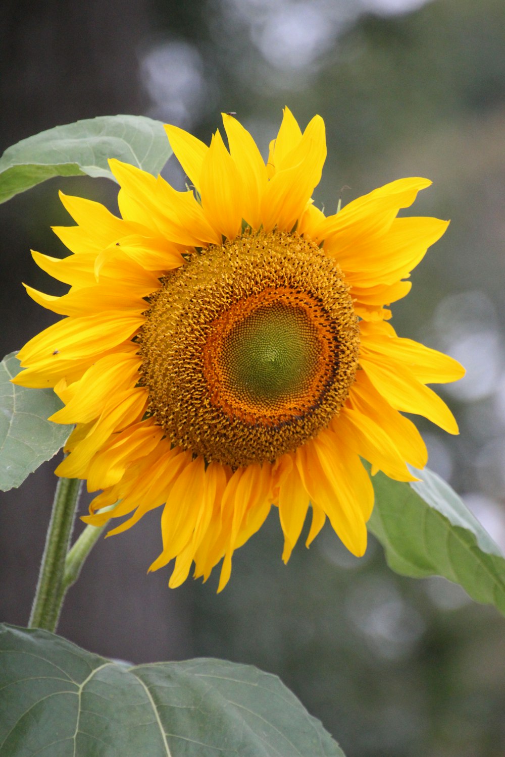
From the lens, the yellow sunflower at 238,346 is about 51 centimetres away.
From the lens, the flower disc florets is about 52 centimetres away.
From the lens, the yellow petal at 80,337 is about 48 centimetres away.
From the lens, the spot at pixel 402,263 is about 51 centimetres away.
